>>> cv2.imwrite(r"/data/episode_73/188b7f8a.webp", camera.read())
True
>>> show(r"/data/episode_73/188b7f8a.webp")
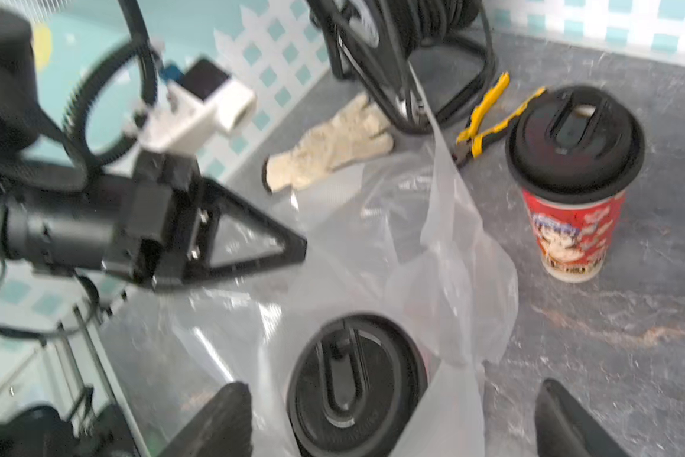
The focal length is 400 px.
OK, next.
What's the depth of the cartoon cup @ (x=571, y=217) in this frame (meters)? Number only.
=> 0.284
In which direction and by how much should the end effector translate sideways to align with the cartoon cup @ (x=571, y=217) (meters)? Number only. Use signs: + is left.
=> -0.125
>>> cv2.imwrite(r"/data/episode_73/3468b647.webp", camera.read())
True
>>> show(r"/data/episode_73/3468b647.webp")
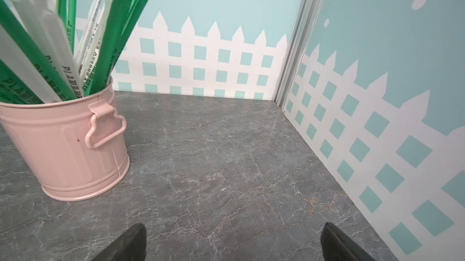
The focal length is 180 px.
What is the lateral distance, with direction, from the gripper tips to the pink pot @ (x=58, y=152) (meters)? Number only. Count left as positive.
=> 0.163
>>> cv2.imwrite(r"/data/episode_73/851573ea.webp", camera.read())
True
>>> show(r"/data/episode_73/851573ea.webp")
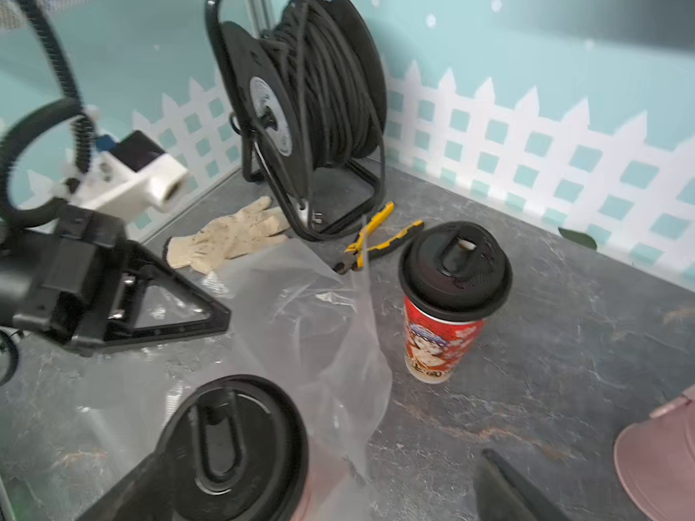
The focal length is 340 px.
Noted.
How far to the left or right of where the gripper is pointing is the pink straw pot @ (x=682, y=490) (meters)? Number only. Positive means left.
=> -0.280
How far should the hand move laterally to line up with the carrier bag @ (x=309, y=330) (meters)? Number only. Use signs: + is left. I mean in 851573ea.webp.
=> 0.023
